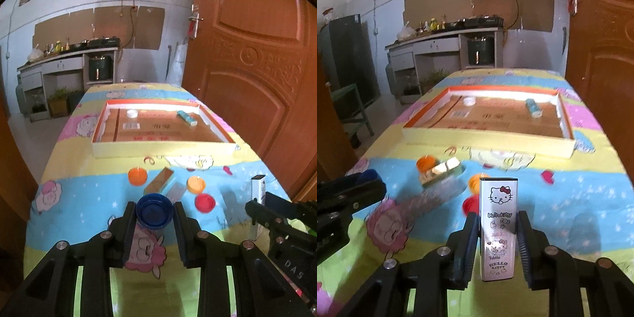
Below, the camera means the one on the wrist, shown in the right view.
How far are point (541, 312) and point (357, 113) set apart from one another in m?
2.89

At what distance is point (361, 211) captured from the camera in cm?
21.9

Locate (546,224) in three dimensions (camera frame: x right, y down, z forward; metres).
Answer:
(0.078, 0.074, 0.179)

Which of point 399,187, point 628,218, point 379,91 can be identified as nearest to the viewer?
point 628,218

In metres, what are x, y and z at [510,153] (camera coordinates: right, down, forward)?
(0.055, -0.009, 0.278)

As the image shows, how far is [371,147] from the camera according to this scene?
1.151 ft

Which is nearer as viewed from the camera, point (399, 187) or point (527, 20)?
point (399, 187)

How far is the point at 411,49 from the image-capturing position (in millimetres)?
1489

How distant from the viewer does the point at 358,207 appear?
0.368 feet

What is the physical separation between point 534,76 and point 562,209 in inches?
23.01

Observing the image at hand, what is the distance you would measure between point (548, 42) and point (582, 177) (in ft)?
6.45

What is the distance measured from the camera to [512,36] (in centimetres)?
161.2

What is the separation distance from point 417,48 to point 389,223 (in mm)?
1797

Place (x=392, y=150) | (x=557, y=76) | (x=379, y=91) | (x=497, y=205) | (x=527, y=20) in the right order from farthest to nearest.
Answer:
(x=379, y=91)
(x=527, y=20)
(x=557, y=76)
(x=392, y=150)
(x=497, y=205)

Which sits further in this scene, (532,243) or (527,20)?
(527,20)

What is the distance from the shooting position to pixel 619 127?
47.6 cm

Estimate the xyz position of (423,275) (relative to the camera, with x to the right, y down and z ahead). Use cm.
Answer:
(-2.2, 4.5, 5.8)

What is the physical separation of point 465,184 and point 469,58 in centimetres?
167.7

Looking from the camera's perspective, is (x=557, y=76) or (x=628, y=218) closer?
(x=628, y=218)

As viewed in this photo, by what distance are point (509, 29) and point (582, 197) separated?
2015 millimetres

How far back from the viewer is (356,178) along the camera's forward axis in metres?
0.15

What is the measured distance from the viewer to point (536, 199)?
207 mm

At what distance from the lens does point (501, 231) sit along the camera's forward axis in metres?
0.11
